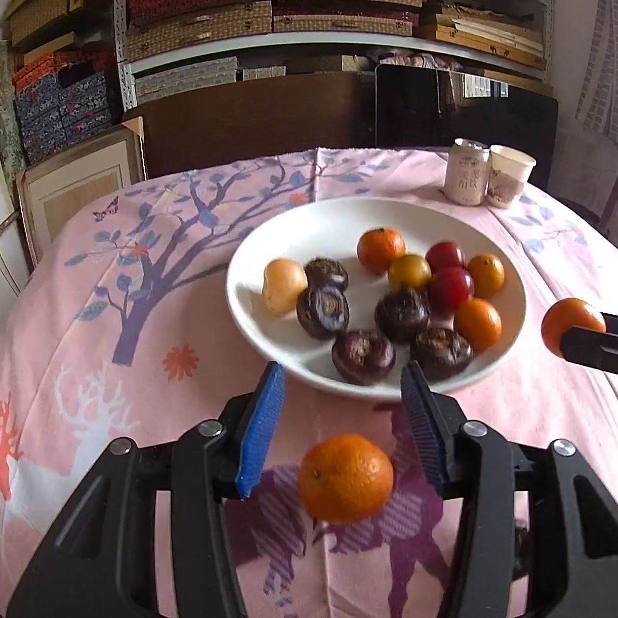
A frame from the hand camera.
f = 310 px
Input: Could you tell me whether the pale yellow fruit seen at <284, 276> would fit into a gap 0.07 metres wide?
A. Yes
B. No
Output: A.
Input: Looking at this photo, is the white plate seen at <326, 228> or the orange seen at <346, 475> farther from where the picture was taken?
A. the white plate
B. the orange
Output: A.
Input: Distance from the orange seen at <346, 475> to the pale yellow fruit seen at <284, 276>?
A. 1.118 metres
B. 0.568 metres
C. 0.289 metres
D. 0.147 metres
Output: D.
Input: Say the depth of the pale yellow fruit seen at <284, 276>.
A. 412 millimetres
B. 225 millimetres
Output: B.
